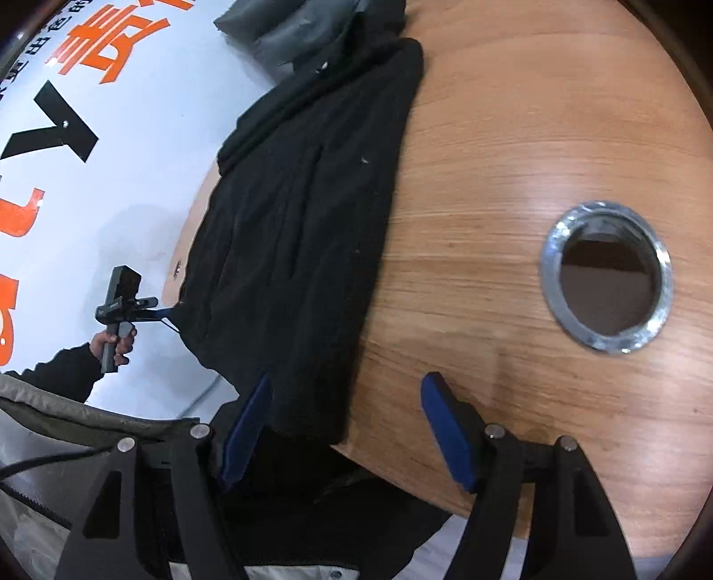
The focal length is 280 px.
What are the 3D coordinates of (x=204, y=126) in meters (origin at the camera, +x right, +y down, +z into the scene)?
(-0.604, -0.755, 0.869)

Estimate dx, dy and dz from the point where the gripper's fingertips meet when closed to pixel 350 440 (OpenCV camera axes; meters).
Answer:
(0.001, 0.052, 0.035)

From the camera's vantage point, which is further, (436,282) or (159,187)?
(159,187)

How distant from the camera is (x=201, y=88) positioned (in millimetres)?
800

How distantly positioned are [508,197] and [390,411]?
0.144 meters

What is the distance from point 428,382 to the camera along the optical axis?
0.338 feet

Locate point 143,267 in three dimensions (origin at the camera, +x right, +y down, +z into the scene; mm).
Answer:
(-744, -135, 801)

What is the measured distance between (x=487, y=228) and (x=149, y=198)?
3.576ft

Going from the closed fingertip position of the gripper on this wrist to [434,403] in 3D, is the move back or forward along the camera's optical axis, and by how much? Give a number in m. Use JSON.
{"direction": "back", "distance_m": 0.035}

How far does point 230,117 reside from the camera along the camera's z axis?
0.947m

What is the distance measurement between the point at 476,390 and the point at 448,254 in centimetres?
7.9

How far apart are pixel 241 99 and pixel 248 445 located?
1418 millimetres

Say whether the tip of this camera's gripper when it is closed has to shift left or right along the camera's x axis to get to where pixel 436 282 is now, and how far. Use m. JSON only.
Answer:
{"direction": "right", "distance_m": 0.051}

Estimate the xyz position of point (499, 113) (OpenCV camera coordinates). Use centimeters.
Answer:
(11.4, -14.2, 14.3)

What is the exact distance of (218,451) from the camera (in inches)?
2.51

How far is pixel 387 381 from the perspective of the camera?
159 mm

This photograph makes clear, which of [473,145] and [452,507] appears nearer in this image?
[452,507]

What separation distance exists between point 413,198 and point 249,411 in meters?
0.168

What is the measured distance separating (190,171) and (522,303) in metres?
1.170

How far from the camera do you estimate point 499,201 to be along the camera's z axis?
0.445 feet

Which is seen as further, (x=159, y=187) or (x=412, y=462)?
(x=159, y=187)

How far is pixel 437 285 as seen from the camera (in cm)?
15.3

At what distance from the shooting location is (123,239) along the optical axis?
720mm

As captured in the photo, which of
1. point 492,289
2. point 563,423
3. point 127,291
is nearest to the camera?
point 563,423

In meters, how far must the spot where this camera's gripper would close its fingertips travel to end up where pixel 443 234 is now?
0.103

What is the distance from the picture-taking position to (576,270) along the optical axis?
9.7cm

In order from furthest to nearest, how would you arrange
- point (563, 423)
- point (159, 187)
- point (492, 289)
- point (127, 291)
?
point (159, 187) > point (127, 291) > point (492, 289) > point (563, 423)
